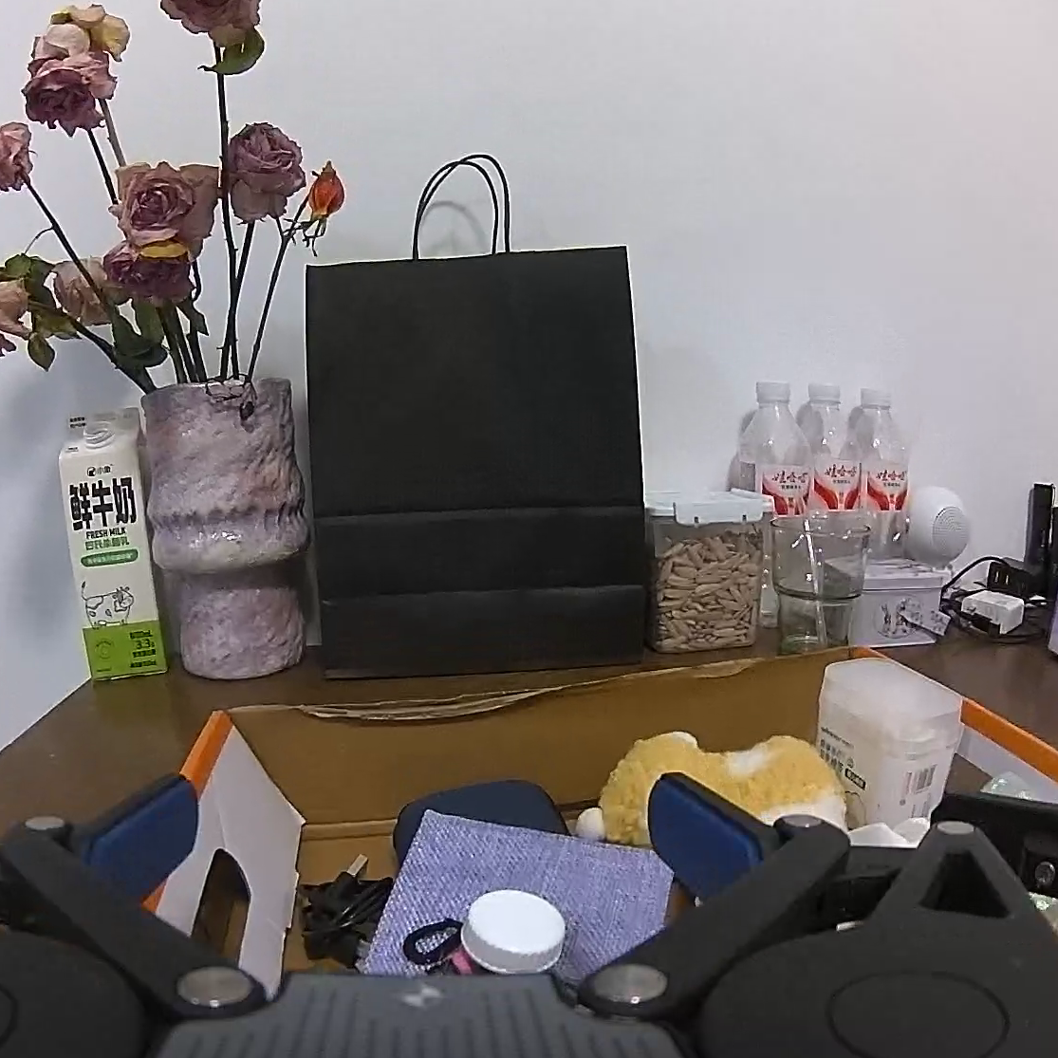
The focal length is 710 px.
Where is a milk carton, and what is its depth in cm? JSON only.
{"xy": [110, 549], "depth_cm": 57.3}
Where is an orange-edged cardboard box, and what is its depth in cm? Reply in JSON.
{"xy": [259, 825], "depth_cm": 28.8}
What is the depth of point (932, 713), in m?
0.227
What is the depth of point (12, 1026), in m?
0.046
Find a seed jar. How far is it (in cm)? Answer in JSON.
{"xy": [705, 578], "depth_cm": 55.1}
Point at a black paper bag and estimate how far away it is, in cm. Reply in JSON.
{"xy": [477, 464], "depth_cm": 53.6}
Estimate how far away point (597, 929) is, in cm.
21.0
